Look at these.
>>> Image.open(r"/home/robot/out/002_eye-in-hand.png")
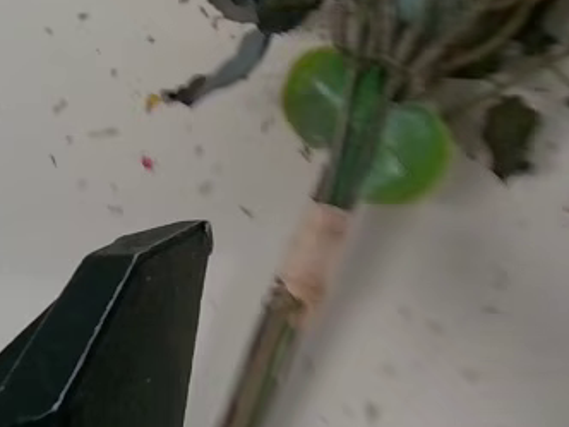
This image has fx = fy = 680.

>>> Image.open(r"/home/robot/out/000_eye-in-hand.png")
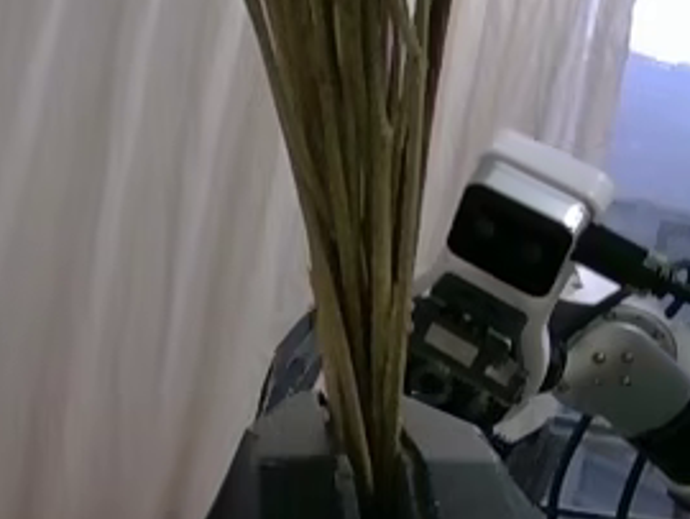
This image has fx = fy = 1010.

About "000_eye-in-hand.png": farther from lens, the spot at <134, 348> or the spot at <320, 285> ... The spot at <134, 348>.
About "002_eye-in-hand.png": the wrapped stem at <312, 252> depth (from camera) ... 16.6 centimeters.
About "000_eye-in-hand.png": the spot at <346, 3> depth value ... 7.9 centimeters.
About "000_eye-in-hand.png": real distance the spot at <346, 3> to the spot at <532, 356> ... 29.2 centimeters.
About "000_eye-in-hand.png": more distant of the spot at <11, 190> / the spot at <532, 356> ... The spot at <11, 190>.
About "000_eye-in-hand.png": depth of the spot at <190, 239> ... 139.1 centimeters.
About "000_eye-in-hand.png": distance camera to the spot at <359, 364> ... 8.0 centimeters.
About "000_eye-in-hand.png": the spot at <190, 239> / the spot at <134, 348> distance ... 17.6 centimeters.
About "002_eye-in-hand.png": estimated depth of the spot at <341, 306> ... 17.9 centimeters.
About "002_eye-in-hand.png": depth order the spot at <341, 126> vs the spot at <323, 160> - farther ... The spot at <323, 160>.
